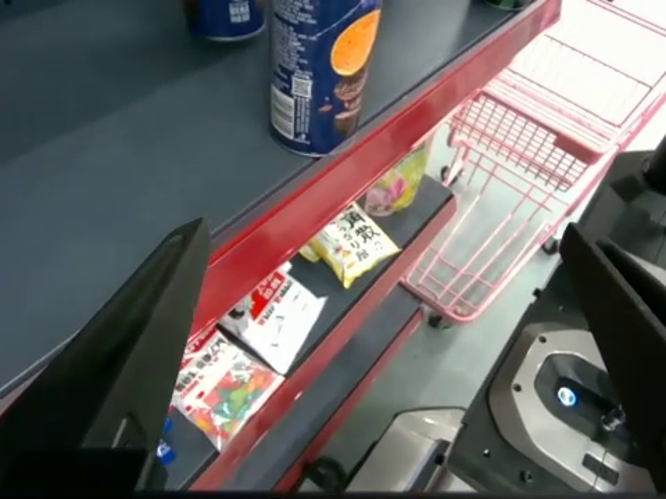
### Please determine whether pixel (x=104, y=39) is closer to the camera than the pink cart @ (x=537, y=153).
Yes.

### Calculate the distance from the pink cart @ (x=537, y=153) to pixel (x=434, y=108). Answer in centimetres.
48.7 centimetres.

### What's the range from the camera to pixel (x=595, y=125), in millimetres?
1032 millimetres.

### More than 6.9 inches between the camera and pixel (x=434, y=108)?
Yes.

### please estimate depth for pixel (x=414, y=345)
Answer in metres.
1.297 metres.

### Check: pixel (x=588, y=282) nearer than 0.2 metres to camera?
Yes.

